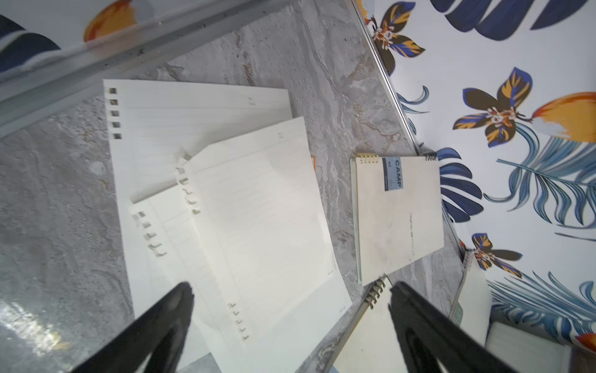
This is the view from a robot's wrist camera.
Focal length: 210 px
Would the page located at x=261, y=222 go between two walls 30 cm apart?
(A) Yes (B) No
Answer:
(A) Yes
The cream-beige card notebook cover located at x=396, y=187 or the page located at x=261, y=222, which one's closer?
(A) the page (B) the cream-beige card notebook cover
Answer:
(A) the page
